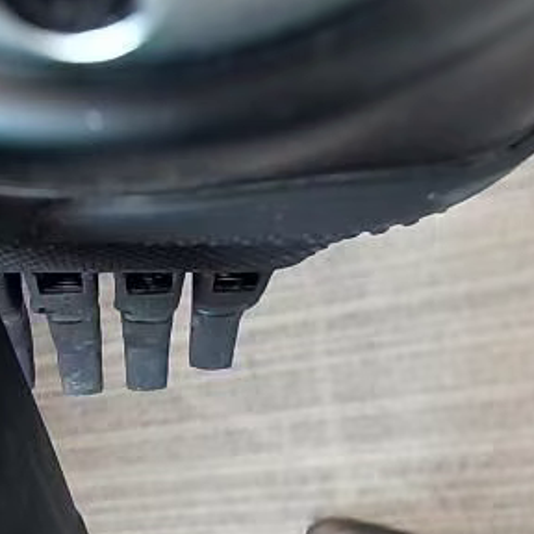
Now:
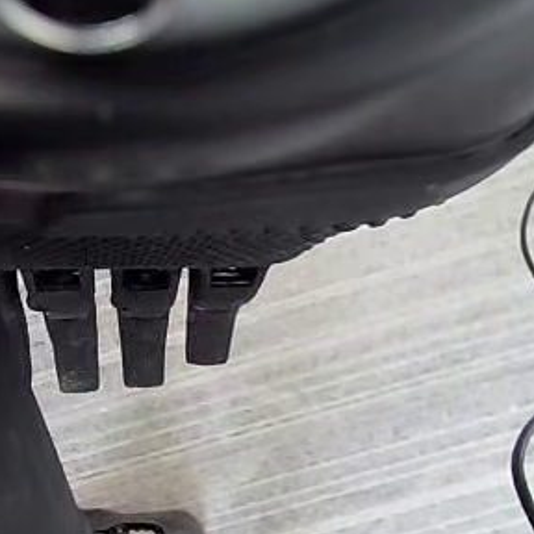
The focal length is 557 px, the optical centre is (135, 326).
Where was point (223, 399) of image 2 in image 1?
[351, 456]
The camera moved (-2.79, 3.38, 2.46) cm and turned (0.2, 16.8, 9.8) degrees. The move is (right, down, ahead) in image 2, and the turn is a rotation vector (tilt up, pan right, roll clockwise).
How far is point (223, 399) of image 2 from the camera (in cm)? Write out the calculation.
Same point in image 1: (351, 456)
Lens distortion: small
Without the rotation = (351, 456) rotated by (-0.2, -16.8, -9.8) degrees = (196, 426)
Parallax in x = 196 - 223 = -27 px
Pixels from centre = 196 - 135 = 61 px
Depth = (focal length × move right - pixels from centre × move ahead) / parallax = (557 × (-2.79) - 61 × 2.46) / (-27) = (-1554.03 - 150.06) / (-27) = -1704.09 / (-27) = 63.1 cm
